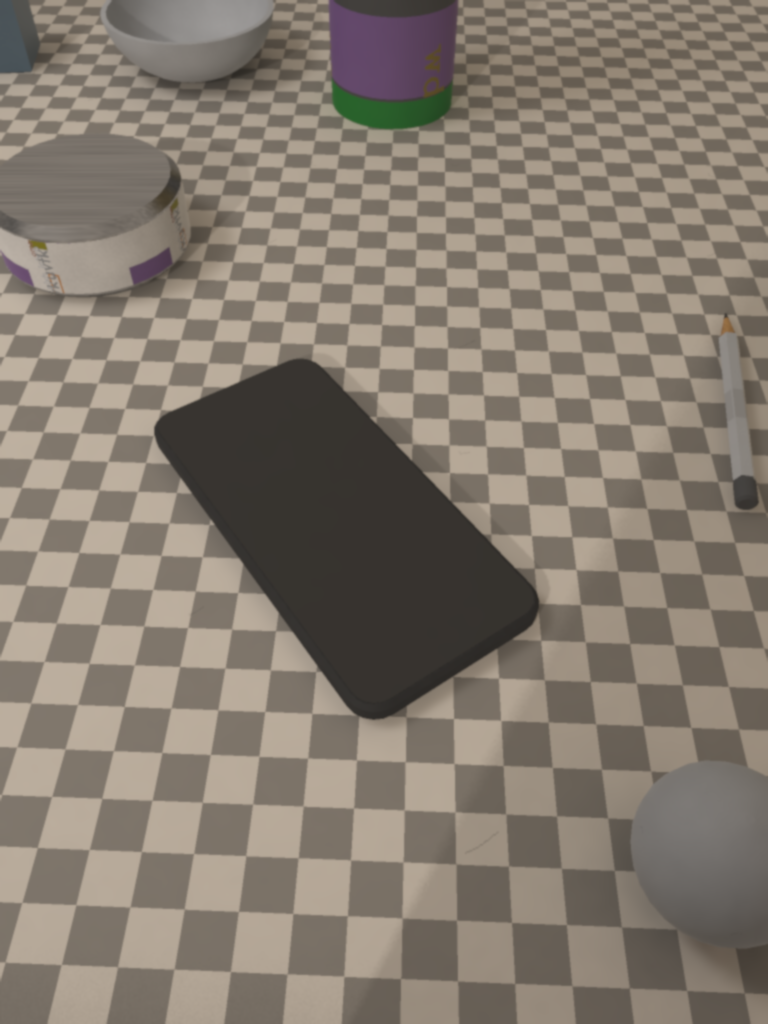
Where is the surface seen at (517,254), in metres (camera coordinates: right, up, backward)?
(0.062, 0.120, -0.411)

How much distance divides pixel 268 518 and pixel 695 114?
1.220 ft

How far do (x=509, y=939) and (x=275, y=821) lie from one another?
0.224 feet

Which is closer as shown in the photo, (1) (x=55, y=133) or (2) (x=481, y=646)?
(2) (x=481, y=646)

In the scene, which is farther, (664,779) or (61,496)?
(61,496)

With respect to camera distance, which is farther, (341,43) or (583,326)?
(341,43)

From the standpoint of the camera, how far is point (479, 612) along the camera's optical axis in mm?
275

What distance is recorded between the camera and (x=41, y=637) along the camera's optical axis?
277mm

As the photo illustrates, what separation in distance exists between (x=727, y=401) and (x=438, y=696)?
171 mm

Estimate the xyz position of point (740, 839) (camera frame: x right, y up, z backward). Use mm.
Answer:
(80, -73, -197)

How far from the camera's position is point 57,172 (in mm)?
386

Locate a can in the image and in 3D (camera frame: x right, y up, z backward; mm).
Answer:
(91, 214), at (-122, 124, -366)

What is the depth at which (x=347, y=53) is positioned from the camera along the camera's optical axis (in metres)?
0.462

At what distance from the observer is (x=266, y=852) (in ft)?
0.773

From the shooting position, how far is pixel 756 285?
0.397 metres

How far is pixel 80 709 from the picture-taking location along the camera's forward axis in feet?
0.858

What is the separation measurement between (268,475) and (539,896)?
0.161 meters

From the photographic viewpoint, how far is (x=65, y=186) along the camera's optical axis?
37.9cm

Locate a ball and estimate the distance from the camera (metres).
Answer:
(706,852), 0.198 metres
